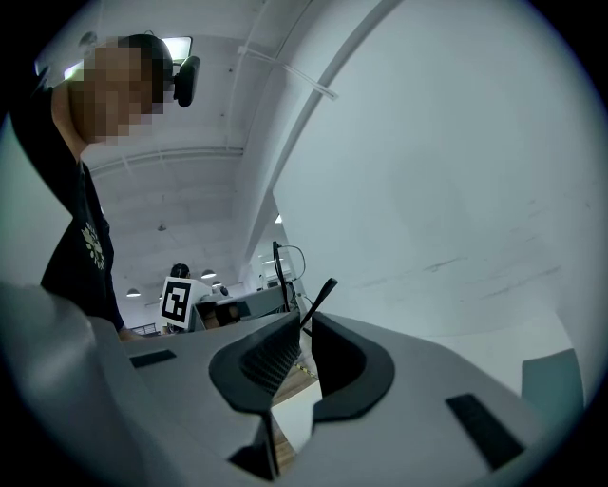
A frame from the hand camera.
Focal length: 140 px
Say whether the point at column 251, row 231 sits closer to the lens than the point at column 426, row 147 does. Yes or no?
No.
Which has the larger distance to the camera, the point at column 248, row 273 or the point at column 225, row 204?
point at column 248, row 273
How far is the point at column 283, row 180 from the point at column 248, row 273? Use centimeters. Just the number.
461
